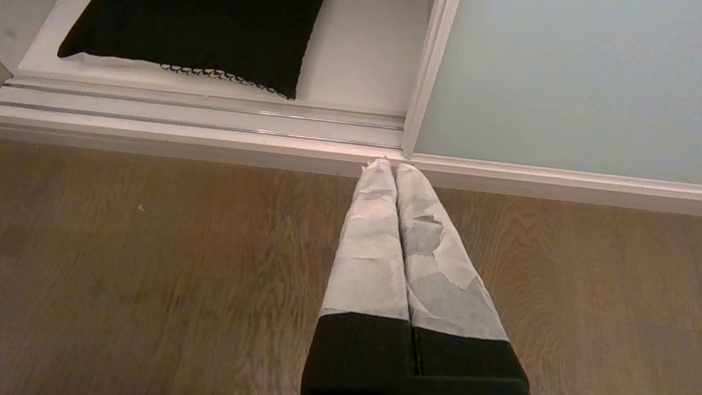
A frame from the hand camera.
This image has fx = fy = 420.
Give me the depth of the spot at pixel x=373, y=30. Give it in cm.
85.5 cm, roughly.
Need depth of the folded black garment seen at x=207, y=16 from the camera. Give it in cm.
About 73.9 cm from the camera.
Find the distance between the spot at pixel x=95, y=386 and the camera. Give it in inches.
Roughly 24.5 in.
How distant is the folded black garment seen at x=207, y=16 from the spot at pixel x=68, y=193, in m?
They're about 0.406 m apart.
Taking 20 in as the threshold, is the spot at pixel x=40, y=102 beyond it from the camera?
Yes
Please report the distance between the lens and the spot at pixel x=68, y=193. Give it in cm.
That's 75.3 cm.
